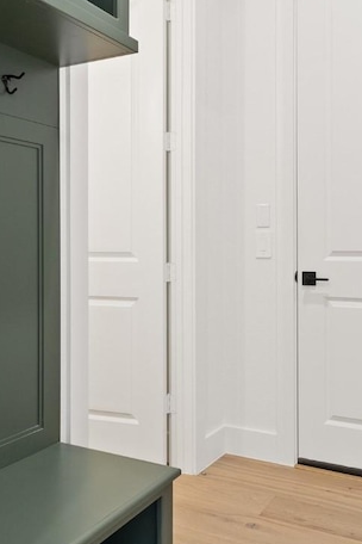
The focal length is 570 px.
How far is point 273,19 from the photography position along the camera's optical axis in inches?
102

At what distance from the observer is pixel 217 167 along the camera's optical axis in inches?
107

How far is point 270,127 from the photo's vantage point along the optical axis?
8.65 feet

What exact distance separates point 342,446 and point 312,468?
0.18 meters

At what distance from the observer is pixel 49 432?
5.74ft

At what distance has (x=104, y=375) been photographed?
281 cm

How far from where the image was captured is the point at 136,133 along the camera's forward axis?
2641 mm

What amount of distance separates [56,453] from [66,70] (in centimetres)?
112

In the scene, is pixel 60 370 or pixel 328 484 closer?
pixel 60 370

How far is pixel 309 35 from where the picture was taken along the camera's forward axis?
2.53 m

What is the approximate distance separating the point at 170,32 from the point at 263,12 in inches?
18.7

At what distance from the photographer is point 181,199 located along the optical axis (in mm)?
2532

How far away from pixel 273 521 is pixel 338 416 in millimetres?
623

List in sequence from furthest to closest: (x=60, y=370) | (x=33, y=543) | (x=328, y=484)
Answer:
1. (x=328, y=484)
2. (x=60, y=370)
3. (x=33, y=543)

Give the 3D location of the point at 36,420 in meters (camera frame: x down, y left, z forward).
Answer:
(0.42, 0.41, 1.71)

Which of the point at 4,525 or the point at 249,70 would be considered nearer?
the point at 4,525

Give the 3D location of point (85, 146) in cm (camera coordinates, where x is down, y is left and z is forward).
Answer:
(-40, 30, 184)

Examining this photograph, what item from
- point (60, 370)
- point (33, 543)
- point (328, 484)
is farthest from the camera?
point (328, 484)

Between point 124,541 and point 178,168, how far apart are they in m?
1.51

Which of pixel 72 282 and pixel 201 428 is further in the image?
pixel 201 428

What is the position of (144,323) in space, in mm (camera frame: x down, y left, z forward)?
(229, 159, 2633)

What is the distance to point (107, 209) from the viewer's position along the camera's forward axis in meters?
2.75

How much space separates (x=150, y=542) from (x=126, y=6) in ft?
4.54
